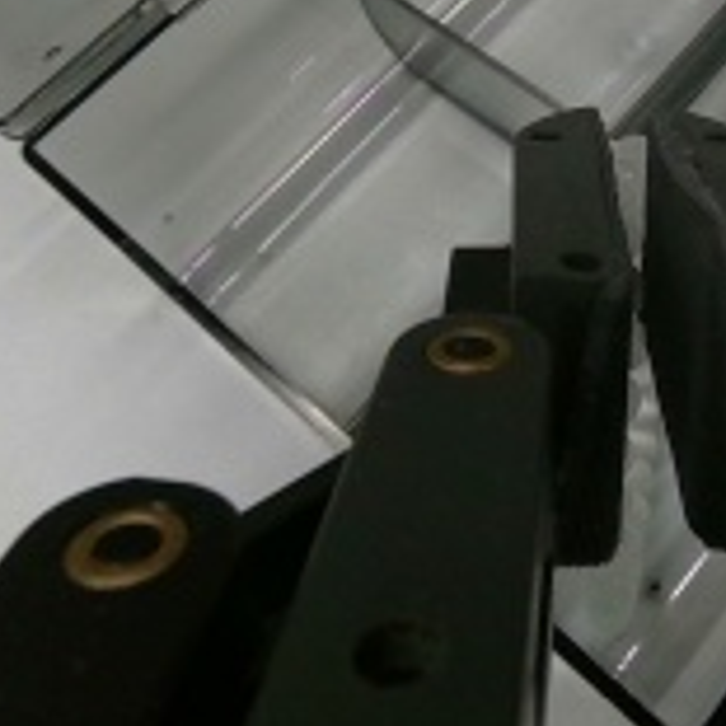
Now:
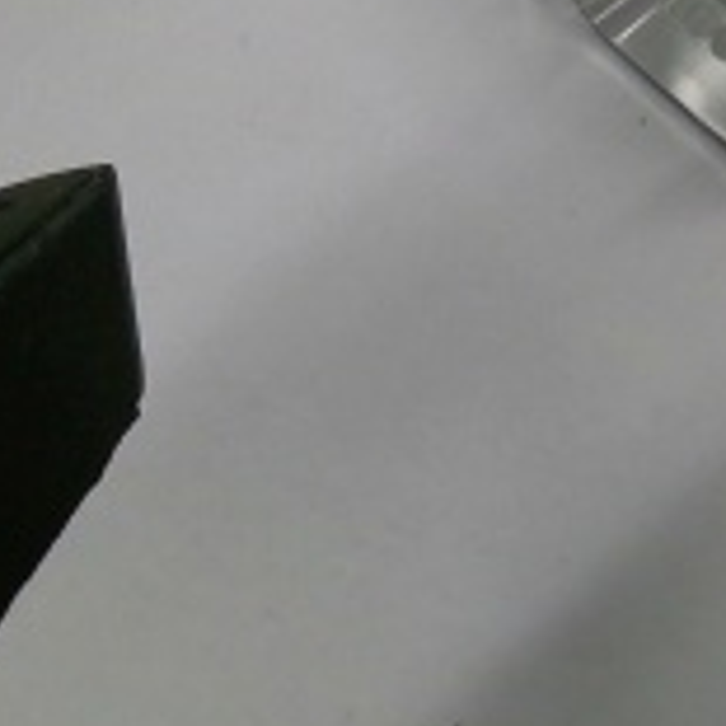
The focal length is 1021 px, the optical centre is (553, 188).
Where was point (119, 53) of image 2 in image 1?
out of view
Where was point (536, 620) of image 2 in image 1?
out of view
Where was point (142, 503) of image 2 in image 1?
out of view
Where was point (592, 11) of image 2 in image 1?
hidden
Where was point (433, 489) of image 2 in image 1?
out of view
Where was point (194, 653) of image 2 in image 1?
out of view
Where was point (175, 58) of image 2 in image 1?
out of view
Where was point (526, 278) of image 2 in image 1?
out of view
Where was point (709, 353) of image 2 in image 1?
out of view
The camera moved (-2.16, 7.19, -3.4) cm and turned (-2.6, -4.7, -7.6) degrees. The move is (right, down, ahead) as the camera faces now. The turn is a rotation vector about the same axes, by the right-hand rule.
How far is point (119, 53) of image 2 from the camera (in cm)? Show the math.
Same point in image 1: out of view, so can't triangulate
Estimated depth: about 21.2 cm
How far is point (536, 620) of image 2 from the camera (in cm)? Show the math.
Same point in image 1: out of view, so can't triangulate
Estimated depth: about 15.6 cm
